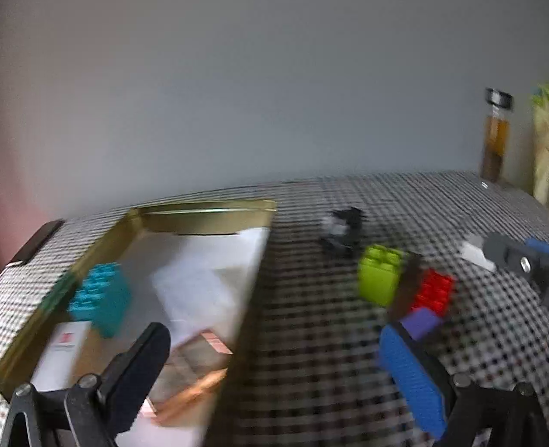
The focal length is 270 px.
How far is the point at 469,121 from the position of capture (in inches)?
16.04

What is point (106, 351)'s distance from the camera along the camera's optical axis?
16.4 centimetres

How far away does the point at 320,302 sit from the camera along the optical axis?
20.8cm

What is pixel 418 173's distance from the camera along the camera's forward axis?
18.18 inches

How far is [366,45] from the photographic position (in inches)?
14.01

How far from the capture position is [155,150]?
425 mm

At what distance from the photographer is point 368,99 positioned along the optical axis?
0.405 m

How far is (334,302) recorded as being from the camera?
0.676ft

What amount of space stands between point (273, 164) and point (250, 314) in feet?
1.133

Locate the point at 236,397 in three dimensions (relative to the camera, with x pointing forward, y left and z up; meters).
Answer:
(0.127, 0.022, -0.099)

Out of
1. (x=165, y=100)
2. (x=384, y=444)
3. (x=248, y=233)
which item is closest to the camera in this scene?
(x=384, y=444)

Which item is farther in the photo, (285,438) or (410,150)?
(410,150)

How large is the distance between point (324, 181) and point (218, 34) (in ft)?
1.008

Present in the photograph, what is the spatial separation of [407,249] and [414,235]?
0.036 m

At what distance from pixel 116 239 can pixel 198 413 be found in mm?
220

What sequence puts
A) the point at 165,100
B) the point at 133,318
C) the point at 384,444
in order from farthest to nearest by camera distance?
the point at 165,100 → the point at 133,318 → the point at 384,444

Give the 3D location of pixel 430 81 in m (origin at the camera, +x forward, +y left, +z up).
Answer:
(0.363, -0.274, 0.262)

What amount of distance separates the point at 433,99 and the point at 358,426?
0.500 metres

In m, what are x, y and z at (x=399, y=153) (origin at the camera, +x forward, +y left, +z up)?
(0.442, -0.231, 0.135)

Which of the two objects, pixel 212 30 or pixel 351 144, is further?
pixel 351 144

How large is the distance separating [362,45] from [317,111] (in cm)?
15.0

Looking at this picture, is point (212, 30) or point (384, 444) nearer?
point (384, 444)

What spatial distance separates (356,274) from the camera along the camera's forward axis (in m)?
0.234
